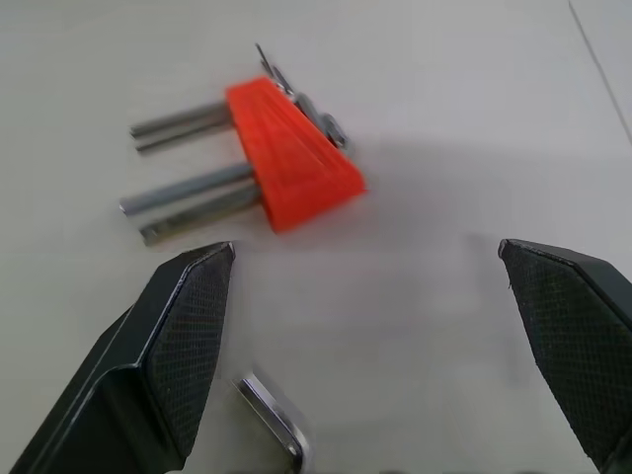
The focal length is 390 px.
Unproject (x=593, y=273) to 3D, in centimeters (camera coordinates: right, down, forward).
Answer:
(5.1, 0.7, 7.0)

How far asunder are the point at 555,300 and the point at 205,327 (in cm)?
7.1

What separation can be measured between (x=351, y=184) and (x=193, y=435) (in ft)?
0.251

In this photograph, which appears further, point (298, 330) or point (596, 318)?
point (298, 330)

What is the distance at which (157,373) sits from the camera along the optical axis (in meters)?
0.061

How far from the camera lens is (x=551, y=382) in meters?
0.079

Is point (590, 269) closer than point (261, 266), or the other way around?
point (590, 269)

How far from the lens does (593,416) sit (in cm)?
6.6

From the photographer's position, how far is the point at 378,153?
0.134 metres

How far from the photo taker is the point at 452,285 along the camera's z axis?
0.114m

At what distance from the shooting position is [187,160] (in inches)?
4.66

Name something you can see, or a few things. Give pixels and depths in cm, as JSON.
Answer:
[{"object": "loose hex key", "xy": [276, 420], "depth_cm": 9.5}]

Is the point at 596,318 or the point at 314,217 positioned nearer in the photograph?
the point at 596,318

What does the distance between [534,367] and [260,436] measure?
7.1cm

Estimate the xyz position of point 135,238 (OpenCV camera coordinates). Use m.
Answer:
(-0.048, 0.000, 0.106)

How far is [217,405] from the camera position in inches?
3.66

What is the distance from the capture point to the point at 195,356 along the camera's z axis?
0.074 m

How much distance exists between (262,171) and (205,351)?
54mm
